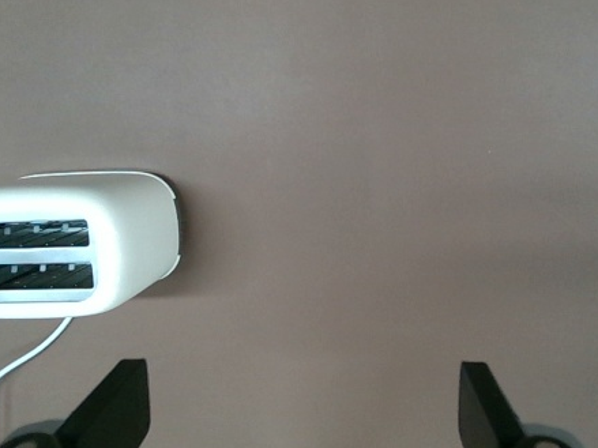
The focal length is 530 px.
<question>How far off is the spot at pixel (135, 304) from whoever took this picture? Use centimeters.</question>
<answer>69.7 centimeters.</answer>
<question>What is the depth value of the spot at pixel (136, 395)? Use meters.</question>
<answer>0.153 meters.</answer>
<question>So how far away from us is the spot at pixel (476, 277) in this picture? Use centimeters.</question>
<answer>62.9 centimeters.</answer>
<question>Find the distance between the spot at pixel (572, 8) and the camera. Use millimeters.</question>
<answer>557 millimeters.</answer>
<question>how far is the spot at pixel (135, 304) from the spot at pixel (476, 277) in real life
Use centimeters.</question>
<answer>42.9 centimeters.</answer>
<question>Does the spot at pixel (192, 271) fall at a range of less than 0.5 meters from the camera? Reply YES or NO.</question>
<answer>NO.</answer>
